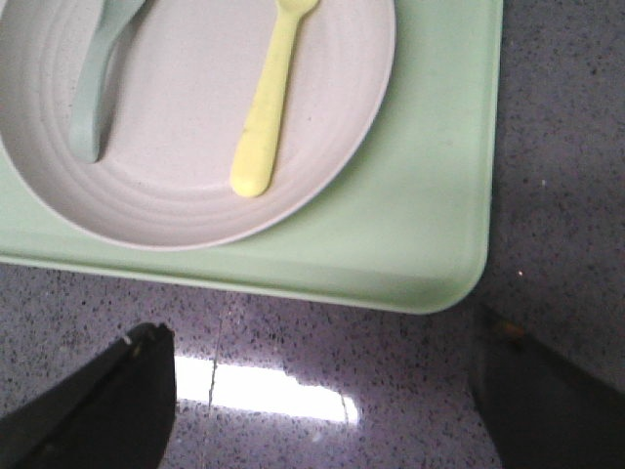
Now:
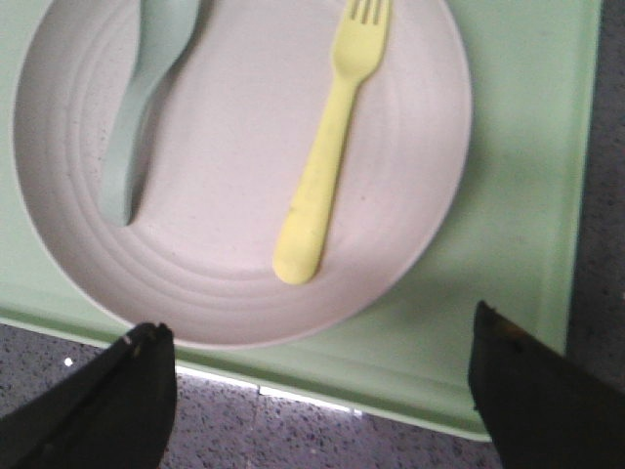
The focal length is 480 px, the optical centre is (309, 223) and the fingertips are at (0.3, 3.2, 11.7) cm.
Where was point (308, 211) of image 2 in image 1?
[259, 130]
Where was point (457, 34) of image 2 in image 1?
out of view
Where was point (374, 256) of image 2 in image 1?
[319, 164]
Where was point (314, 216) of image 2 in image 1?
[265, 134]
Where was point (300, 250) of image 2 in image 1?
[254, 165]
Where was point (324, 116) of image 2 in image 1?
[271, 47]
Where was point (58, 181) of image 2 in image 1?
[32, 126]
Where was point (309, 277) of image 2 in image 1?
[263, 189]
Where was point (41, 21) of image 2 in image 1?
out of view
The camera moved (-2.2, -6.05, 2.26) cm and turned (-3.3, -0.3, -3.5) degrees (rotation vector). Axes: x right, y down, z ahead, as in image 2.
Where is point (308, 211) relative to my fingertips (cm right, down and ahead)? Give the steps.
Match in image 1: (259, 130)
Lens distortion: small
Corrected for the turn = (259, 130) rotated by (3.3, 0.3, 3.5) degrees = (268, 98)
Parallax in y = 98 - 211 = -113 px
Pixels from centre = 98 - 223 = -125 px
Depth = (focal length * move down - pixels from centre * move ahead) / parallax = (480 * (-6.05) - (-125) * 2.26) / (-113) = (-2904 - (-282.5)) / (-113) = -2621.5 / (-113) = 23.2 cm
Right of the camera = (x - centre x) * depth / focal length = (308 - 309) * 23.2 / 480 = 0.0 cm
Down from the camera = (y - centre y) * depth / focal length = (211 - 223) * 23.2 / 480 = -0.6 cm
From the fingertips = (right, down, depth) - fingertips = (0.0, -0.6, 23.2) - (0.3, 3.2, 11.7) = (-0.3, -3.8, 11.5) cm
Between the fingers? no
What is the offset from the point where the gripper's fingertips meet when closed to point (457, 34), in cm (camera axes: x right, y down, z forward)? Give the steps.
Match in image 1: out of view, so can't triangulate
Estimated depth ≈ 21.7 cm
Right of the camera ≈ 6.6 cm
Down from the camera ≈ -8.4 cm
From the fingertips = (right, down, depth) - fingertips = (6.6, -8.4, 21.7) - (0.3, 3.2, 11.7) = (6.3, -11.6, 10.0) cm
Between the fingers? no
